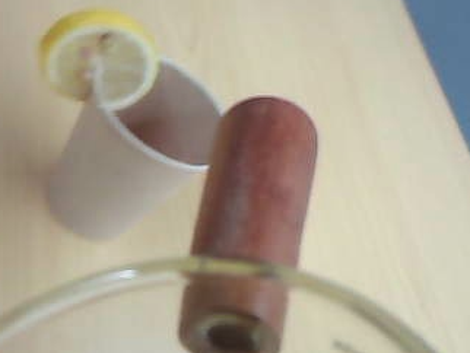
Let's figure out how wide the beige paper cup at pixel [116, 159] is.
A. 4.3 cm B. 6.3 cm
B
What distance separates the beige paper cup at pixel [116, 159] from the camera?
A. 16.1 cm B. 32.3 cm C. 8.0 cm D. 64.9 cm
B
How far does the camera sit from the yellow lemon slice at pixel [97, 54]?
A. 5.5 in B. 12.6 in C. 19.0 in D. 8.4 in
B
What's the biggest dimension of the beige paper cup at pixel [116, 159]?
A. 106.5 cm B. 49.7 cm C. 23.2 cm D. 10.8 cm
D
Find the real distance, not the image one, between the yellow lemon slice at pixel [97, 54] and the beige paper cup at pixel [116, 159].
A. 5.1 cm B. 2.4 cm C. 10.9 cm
A
